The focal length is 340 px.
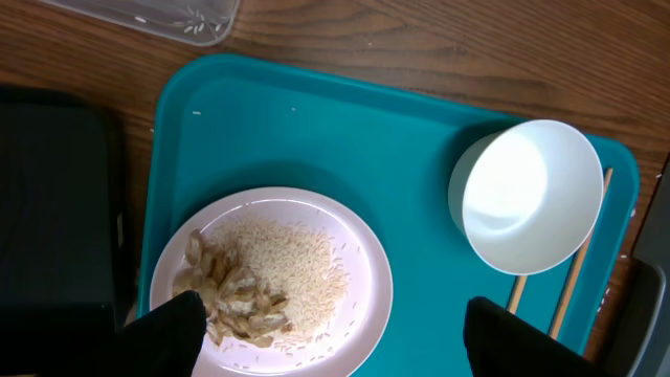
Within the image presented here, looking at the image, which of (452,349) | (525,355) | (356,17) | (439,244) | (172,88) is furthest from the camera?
(452,349)

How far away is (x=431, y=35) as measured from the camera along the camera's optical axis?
0.863 feet

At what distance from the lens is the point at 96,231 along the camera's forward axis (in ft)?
0.81

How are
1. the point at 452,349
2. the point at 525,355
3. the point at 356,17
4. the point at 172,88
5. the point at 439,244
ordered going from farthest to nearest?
the point at 452,349 > the point at 439,244 > the point at 356,17 > the point at 172,88 > the point at 525,355

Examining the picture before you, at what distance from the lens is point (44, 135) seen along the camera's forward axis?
0.23m

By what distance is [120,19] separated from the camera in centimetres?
22.6

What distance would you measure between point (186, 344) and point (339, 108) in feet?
0.68

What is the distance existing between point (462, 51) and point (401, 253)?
0.568 feet

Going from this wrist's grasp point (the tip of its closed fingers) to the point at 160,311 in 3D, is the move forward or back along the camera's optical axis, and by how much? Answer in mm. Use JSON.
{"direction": "back", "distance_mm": 18}

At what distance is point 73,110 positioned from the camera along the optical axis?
0.23 m

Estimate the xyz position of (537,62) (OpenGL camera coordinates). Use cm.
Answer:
(16.9, 10.6, -28.2)

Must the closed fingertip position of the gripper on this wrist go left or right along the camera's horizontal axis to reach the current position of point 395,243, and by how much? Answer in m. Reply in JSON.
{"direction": "right", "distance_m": 0.052}

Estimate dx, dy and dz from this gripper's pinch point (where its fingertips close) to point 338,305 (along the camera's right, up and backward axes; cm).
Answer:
(0.3, -6.5, -19.5)

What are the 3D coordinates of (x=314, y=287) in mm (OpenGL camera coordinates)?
(-18, -80, -277)

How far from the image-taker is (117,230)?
0.767 feet

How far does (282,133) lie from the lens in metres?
0.26

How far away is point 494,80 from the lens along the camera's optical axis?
0.28 meters

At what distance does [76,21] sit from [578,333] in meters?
0.50

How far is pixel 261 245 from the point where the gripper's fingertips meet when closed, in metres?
0.17

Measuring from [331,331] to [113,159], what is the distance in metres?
0.22

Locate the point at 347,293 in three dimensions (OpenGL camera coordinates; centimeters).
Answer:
(0.9, -8.9, -28.9)

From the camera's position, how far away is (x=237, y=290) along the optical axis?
0.25 metres

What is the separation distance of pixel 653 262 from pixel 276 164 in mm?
370

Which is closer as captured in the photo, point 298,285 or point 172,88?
point 172,88

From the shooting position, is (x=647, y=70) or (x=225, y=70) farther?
(x=647, y=70)

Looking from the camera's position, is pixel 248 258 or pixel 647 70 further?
pixel 647 70

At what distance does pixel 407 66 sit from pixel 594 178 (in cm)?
16.7
